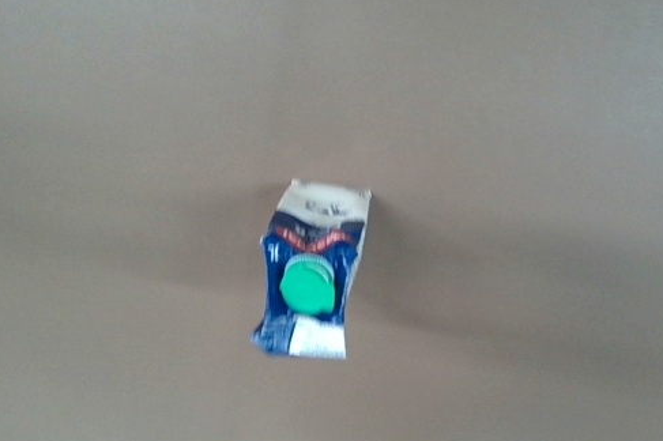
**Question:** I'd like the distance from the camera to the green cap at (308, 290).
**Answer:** 321mm, roughly.

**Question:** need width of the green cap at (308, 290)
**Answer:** 33mm

